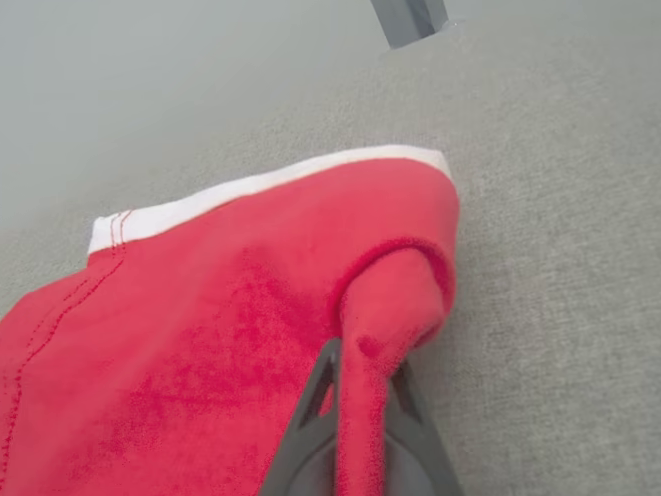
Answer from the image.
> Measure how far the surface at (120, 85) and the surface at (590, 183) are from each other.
Approximately 24.8in
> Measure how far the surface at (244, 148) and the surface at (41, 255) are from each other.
Approximately 6.3in
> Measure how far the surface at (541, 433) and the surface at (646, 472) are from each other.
Approximately 0.9in
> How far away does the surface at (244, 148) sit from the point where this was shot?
Approximately 11.4in
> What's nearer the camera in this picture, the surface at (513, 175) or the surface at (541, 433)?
The surface at (541, 433)
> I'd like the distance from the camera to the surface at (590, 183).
Approximately 5.8in
